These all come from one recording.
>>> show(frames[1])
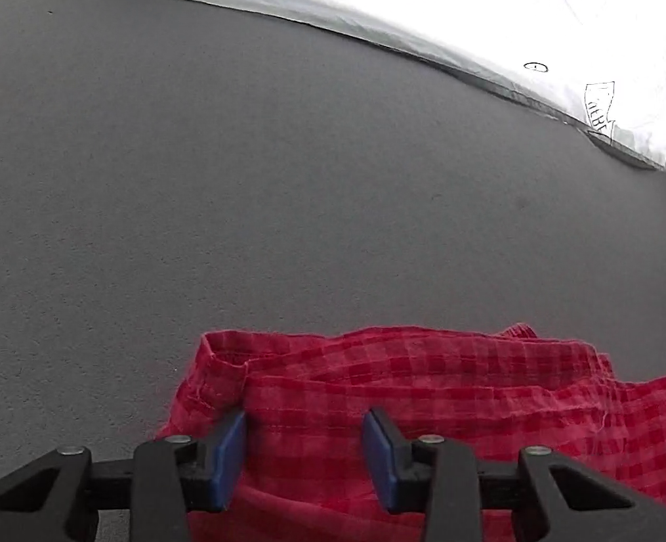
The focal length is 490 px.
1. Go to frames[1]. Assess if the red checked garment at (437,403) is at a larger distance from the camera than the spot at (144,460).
yes
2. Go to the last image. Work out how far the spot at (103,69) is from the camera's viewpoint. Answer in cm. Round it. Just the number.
28
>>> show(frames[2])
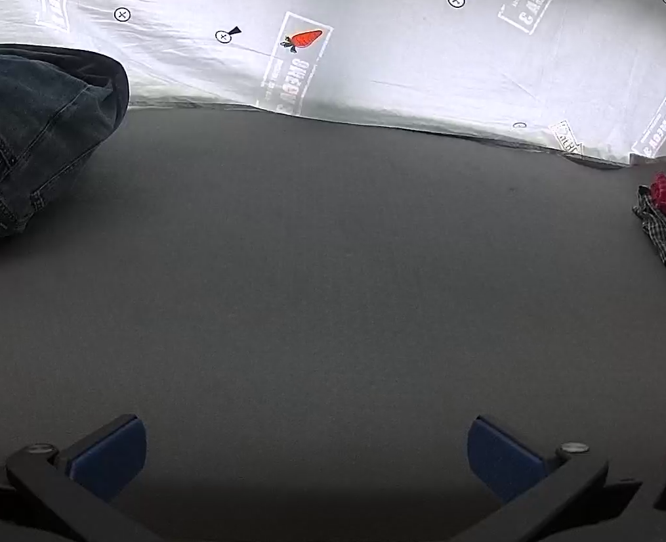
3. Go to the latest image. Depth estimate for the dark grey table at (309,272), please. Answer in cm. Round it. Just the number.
56
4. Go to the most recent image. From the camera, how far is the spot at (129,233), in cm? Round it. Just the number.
57
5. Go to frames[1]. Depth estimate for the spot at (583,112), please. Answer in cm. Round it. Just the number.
55
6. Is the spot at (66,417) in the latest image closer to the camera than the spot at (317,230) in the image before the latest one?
no
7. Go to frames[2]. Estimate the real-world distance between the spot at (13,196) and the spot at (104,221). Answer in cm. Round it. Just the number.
13
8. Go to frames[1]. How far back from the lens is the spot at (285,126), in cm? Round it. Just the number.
32
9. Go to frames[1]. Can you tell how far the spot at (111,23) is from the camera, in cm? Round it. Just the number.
31
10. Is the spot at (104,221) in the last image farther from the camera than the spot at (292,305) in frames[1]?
yes
